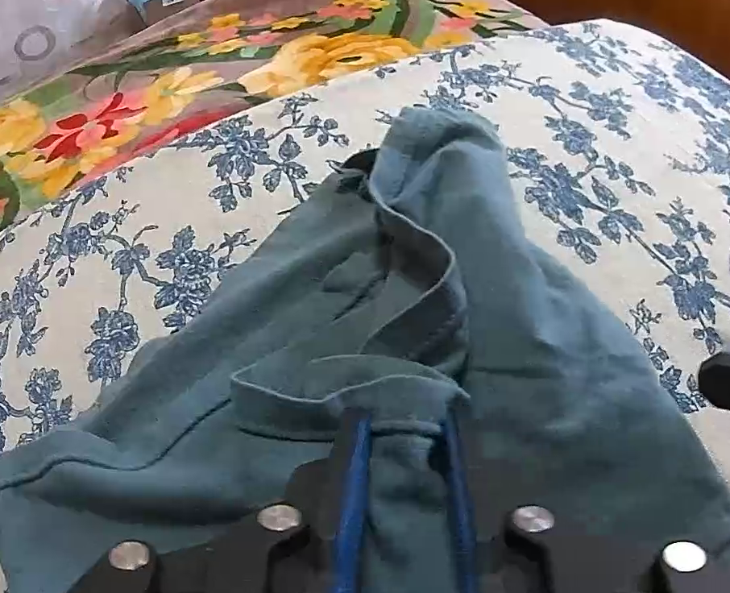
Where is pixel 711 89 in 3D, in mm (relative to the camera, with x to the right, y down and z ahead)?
(232, -143, 256)

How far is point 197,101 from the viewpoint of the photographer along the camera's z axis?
0.79 metres

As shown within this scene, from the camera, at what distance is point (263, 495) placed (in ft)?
0.41

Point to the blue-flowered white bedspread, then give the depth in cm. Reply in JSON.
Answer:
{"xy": [660, 147], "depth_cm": 21.7}

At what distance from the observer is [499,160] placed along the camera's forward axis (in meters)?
0.17

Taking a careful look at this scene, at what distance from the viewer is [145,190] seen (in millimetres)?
221

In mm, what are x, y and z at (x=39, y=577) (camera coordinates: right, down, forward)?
(-106, 88, 115)

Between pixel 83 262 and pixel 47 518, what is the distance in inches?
4.55

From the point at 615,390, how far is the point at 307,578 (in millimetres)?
91

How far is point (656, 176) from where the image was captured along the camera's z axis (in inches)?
8.05

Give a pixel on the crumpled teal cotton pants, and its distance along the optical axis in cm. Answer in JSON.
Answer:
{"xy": [549, 358], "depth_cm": 12.1}

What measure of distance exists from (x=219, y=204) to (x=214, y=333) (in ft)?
0.25

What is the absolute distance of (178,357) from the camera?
0.15m

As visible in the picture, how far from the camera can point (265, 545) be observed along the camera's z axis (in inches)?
2.80

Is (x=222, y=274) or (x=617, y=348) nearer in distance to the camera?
(x=617, y=348)

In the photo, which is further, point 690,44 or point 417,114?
point 690,44

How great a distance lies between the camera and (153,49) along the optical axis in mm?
939

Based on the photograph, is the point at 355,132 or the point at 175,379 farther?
the point at 355,132

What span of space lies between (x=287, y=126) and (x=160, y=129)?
24.31 inches
